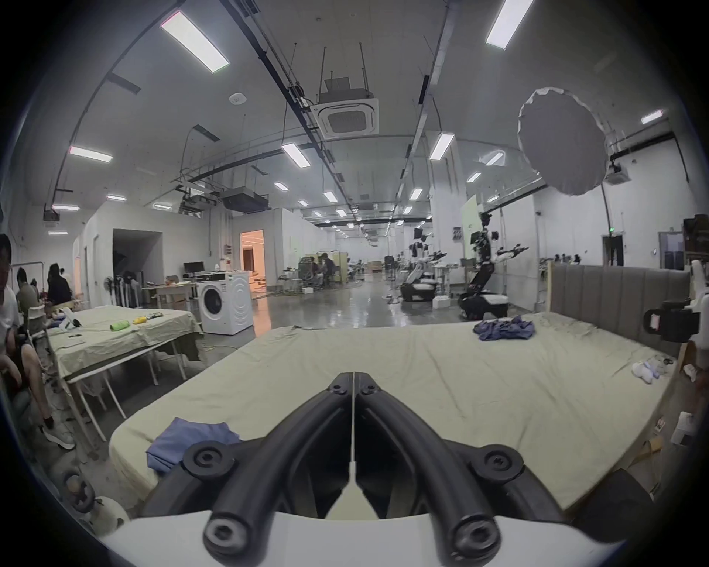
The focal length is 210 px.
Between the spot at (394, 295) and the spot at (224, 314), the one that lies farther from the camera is the spot at (394, 295).
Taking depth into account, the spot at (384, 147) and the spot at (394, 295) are 5.34 m apart.
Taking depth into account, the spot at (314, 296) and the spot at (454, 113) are 6.75 m apart.
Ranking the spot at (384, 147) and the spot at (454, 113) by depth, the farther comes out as the spot at (384, 147).
